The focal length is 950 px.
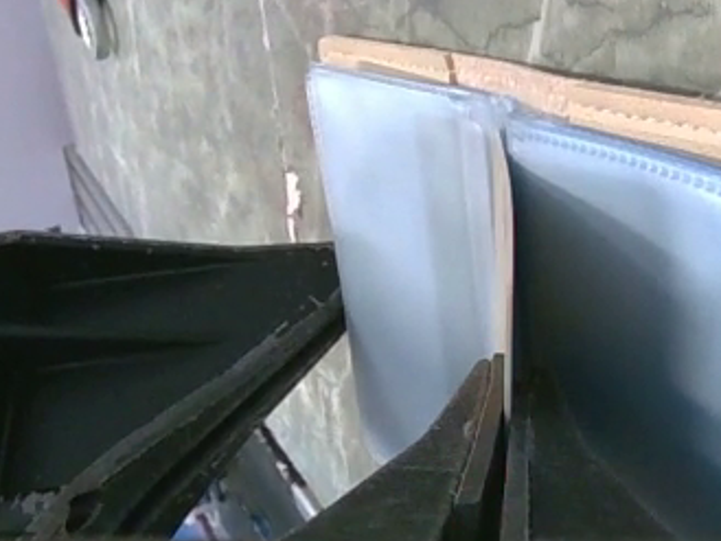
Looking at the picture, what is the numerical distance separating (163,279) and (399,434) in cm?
6.2

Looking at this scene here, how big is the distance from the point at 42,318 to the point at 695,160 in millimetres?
154

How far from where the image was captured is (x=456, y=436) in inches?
4.30

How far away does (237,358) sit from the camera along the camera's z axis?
0.698 ft

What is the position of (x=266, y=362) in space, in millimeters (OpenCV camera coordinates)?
(-19, 20, 213)

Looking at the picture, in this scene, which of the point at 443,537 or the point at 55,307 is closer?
the point at 443,537

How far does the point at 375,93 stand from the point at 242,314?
6.3cm

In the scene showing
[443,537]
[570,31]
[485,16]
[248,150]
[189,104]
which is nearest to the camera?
[443,537]

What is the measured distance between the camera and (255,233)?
33.9 centimetres

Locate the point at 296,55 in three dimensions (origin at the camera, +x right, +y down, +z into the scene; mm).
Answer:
(-15, -55, 249)

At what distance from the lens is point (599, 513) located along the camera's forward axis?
0.274 ft

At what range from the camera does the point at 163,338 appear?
0.698 feet

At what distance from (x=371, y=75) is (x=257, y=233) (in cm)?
15.9

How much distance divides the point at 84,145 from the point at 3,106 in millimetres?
102

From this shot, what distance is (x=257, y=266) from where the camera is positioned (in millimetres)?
220

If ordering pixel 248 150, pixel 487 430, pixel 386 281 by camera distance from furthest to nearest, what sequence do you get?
1. pixel 248 150
2. pixel 386 281
3. pixel 487 430

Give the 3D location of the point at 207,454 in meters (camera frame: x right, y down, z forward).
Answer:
(-0.033, 0.041, 0.221)

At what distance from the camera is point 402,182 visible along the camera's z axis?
0.181 metres

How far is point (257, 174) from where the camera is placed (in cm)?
31.5

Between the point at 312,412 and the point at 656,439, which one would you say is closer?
the point at 656,439

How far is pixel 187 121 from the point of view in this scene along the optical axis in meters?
0.390

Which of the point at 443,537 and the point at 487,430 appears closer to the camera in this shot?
the point at 443,537

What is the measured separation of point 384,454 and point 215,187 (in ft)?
0.562
